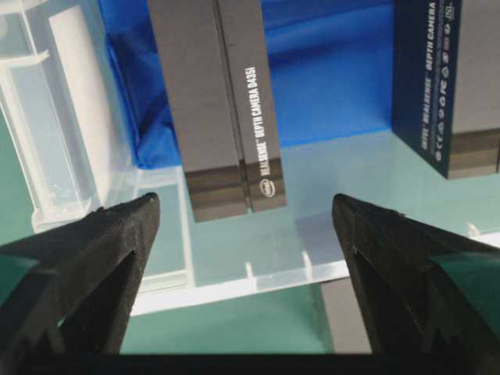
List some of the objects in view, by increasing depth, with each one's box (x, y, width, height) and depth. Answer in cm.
clear plastic container: [0, 0, 131, 232], 21.1 cm
clear plastic bin: [0, 0, 500, 315], 21.6 cm
gray camera box: [148, 0, 138, 221], 25.5 cm
gray camera box: [393, 0, 107, 179], 29.4 cm
blue plastic package: [99, 0, 295, 169], 35.8 cm

